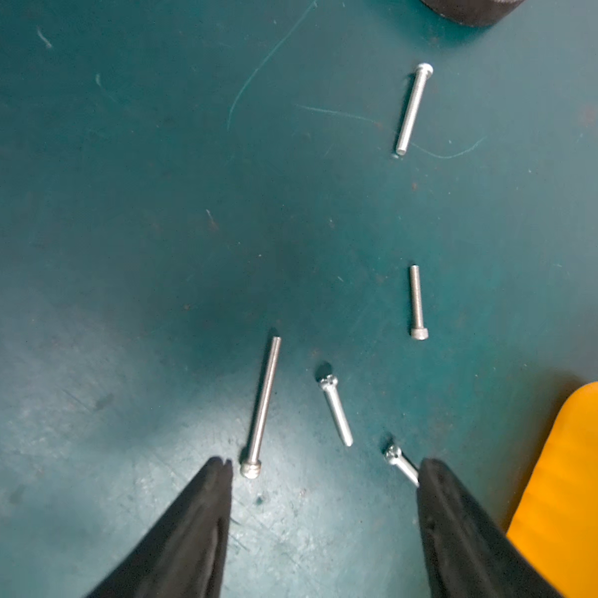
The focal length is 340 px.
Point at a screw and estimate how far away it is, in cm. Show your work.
Location: (422, 73)
Edges: (396, 154), (426, 63)
Size in the image = sqrt((426 - 396)^2 + (154 - 63)^2) = 96 px
Physical size ≈ 4.6 cm
Depth = focal length * physical size / size in the image = 340 * 4.6 / 96 = 16.3 cm
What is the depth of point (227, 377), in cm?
13.7
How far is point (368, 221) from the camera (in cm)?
16.0
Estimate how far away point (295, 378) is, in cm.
14.8
